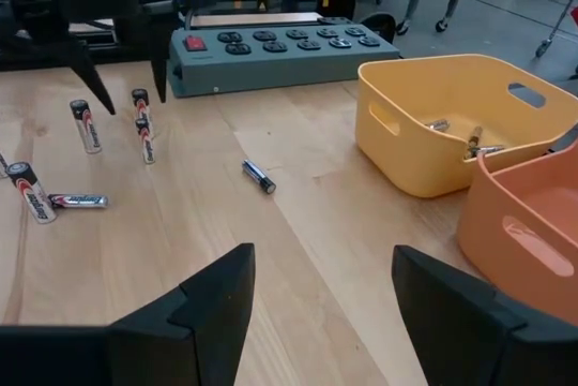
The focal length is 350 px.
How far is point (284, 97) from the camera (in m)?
0.442
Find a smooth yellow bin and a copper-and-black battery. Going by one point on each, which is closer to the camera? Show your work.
Smooth yellow bin: at (415, 91), depth ≈ 39.6 cm
Copper-and-black battery: at (78, 105), depth ≈ 29.2 cm
Compare the depths: 29.2 < 39.6
Answer: copper-and-black battery
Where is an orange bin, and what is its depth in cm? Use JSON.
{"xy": [546, 224], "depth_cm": 19.6}
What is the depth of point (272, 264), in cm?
25.2
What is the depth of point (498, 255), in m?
0.233
